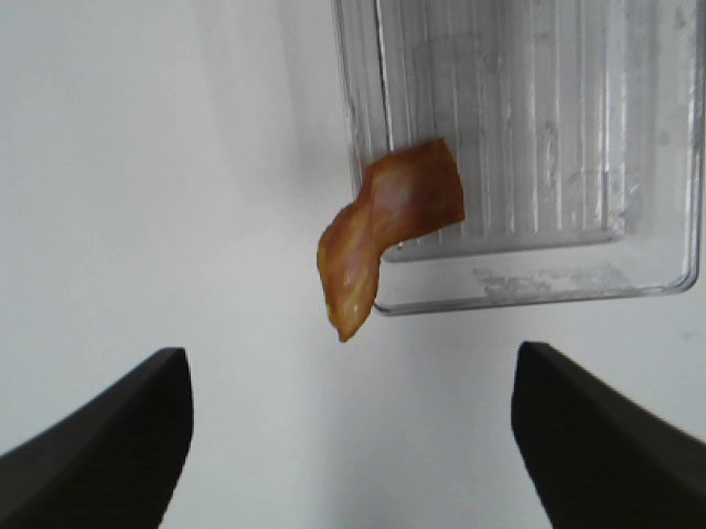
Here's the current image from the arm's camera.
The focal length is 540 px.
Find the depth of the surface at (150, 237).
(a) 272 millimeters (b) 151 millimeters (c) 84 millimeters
a
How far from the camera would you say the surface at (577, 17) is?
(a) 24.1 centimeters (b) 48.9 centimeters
a
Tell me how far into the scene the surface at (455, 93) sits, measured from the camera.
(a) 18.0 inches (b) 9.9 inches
b
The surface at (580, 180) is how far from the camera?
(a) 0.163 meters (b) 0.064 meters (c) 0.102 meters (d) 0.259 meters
d
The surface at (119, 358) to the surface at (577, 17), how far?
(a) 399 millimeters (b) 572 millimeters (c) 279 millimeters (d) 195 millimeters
c
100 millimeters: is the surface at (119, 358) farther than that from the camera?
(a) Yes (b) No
a
